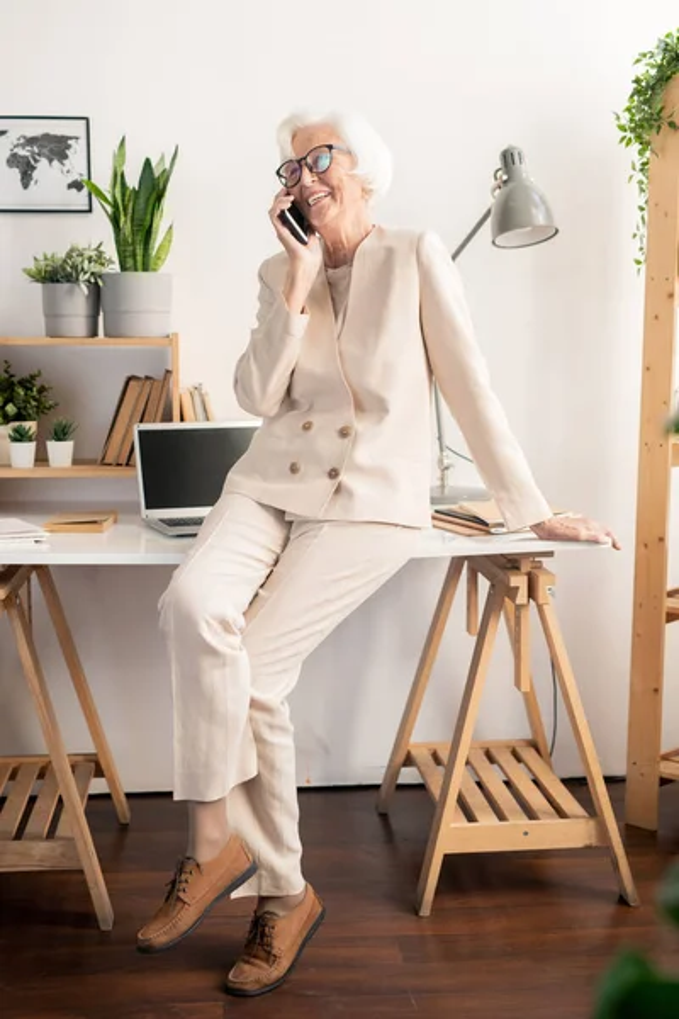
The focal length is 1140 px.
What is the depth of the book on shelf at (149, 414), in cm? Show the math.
Edge pixels: (168, 369), (128, 465)
True size ≈ 24.9 cm
Size in the image = √((168 - 128)² + (465 - 369)²) = 104 px
Distance from the camera = focal length · true size / size in the image = 1140 · 24.9 / 104 = 272.9 cm
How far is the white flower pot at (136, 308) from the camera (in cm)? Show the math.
Edge pixels: (100, 304), (172, 304)
True size ≈ 16.6 cm
Size in the image = 172 - 100 = 72 px
Distance from the camera = focal length · true size / size in the image = 1140 · 16.6 / 72 = 262.8 cm
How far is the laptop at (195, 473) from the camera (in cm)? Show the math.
Edge pixels: (134, 432), (255, 432)
True size ≈ 28.4 cm
Size in the image = 255 - 134 = 121 px
Distance from the camera = focal length · true size / size in the image = 1140 · 28.4 / 121 = 267.6 cm
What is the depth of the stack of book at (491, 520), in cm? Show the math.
Edge pixels: (431, 515), (572, 515)
True size ≈ 30.4 cm
Size in the image = 572 - 431 = 141 px
Distance from the camera = focal length · true size / size in the image = 1140 · 30.4 / 141 = 245.8 cm
